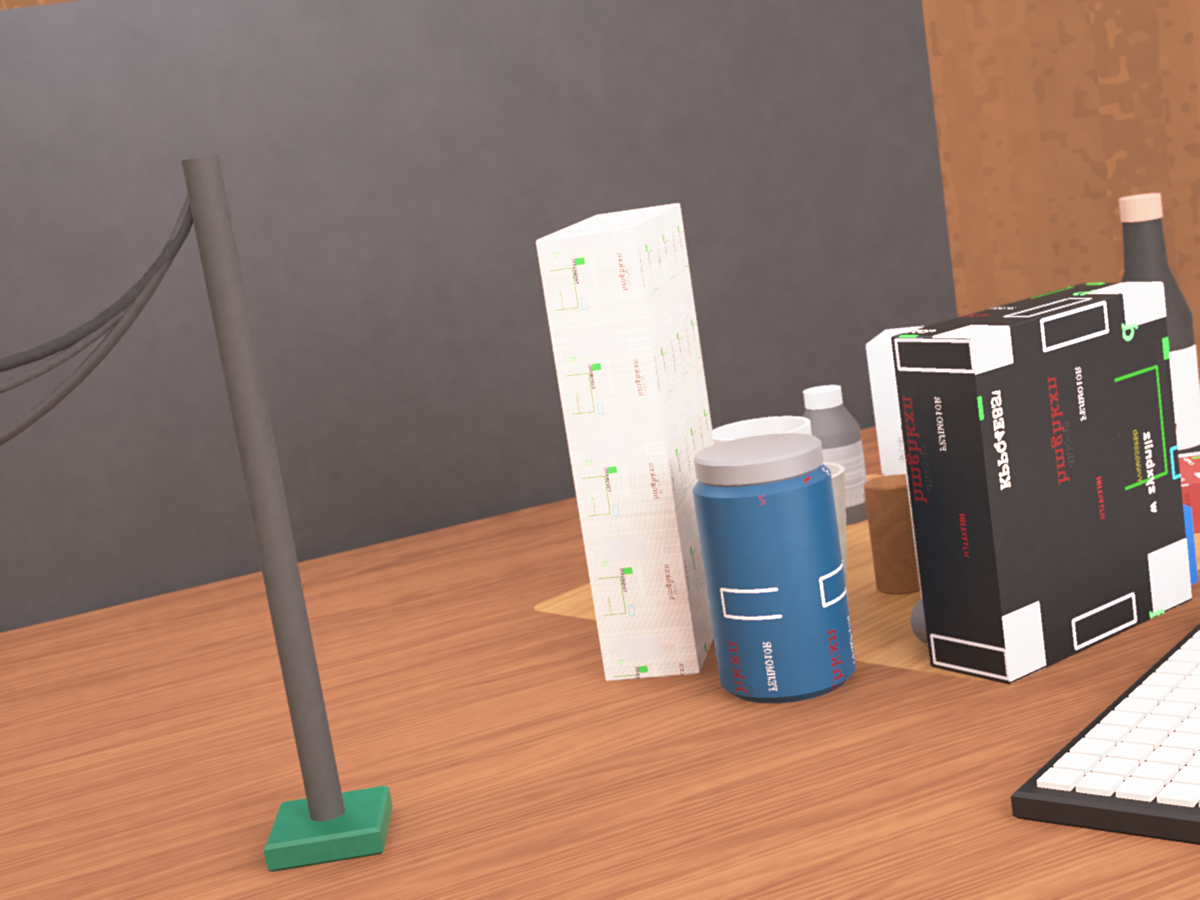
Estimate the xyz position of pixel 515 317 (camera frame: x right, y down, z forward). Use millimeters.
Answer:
(-80, -125, 1619)

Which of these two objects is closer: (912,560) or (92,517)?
(912,560)

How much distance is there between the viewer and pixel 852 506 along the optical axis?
4.528 ft

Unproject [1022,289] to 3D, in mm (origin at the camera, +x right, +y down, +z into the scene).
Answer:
(1089, -414, 4406)

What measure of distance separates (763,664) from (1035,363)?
232 mm

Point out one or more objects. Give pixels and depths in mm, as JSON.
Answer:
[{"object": "box", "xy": [634, 431], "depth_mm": 1050}, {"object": "jar", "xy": [773, 568], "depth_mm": 979}]

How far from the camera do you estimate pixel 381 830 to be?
2.874ft

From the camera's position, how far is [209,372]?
1519 millimetres

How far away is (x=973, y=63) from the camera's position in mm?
4326

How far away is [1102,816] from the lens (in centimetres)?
77.1

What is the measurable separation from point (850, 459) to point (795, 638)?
41.0cm

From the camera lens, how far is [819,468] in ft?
3.27

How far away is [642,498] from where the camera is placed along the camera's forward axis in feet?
3.47

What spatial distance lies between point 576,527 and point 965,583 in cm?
58.7

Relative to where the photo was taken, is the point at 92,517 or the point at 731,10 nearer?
the point at 92,517

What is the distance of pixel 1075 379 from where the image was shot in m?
0.99

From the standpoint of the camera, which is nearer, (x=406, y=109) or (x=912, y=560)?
(x=912, y=560)

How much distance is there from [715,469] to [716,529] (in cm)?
3.5
